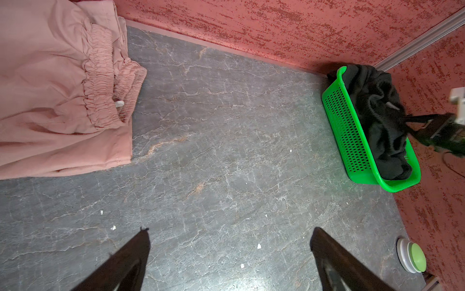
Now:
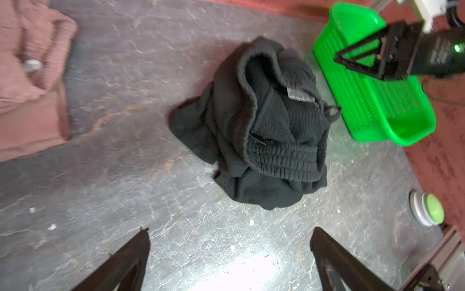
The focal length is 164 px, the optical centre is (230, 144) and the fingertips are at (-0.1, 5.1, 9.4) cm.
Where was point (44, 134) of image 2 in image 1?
[121, 156]
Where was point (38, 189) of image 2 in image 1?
[106, 197]
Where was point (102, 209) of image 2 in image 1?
[149, 218]
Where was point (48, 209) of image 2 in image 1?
[112, 213]
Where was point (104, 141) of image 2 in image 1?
[155, 163]
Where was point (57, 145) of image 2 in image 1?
[124, 164]
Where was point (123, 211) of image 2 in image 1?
[163, 222]
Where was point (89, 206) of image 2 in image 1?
[140, 214]
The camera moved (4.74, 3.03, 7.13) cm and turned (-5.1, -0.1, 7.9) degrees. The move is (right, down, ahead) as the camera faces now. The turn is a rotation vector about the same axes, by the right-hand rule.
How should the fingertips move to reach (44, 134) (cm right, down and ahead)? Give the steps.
Match in image 1: (121, 156)
Lens distortion: small
Corrected for the turn = (121, 156) rotated by (5.1, 0.1, -7.9) degrees = (124, 156)
Shift in x = 124 − 44 = 80 px
Pixels from centre = 124 − 230 = -106 px
Depth = (focal length × move right − pixels from centre × move ahead) ÷ shift = (164 × 4.74 − (-106) × 7.13) ÷ 80 = (777.36 − (-755.78)) ÷ 80 = 1533.14 ÷ 80 = 19.2 cm
Right of the camera ≈ -21.9 cm
Down from the camera ≈ -1.1 cm
From the fingertips = (right, down, depth) − fingertips = (-21.9, -1.1, 19.2) − (-0.1, 5.1, 9.4) = (-21.8, -6.2, 9.8) cm
Between the fingers? no
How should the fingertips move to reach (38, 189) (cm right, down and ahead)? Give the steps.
Match in image 1: (106, 197)
Lens distortion: small
Corrected for the turn = (106, 197) rotated by (5.1, 0.1, -7.9) degrees = (117, 197)
Shift in x = 117 − 38 = 79 px
Pixels from centre = 117 − 230 = -113 px
Depth = (focal length × move right − pixels from centre × move ahead) ÷ shift = (164 × 4.74 − (-113) × 7.13) ÷ 79 = (777.36 − (-805.69)) ÷ 79 = 1583.05 ÷ 79 = 20.0 cm
Right of the camera ≈ -23.6 cm
Down from the camera ≈ 5.2 cm
From the fingertips = (right, down, depth) − fingertips = (-23.6, 5.2, 20.0) − (-0.1, 5.1, 9.4) = (-23.5, 0.1, 10.6) cm
Between the fingers? no
